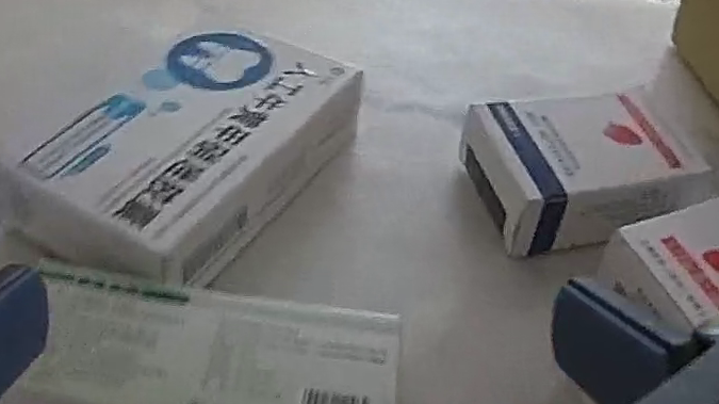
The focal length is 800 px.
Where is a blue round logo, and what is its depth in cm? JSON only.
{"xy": [221, 61], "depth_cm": 32.7}
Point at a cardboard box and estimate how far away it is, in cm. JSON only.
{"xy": [564, 171], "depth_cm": 27.7}
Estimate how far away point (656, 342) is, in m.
0.09
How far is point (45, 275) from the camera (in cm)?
23.4
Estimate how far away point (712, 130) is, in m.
0.35
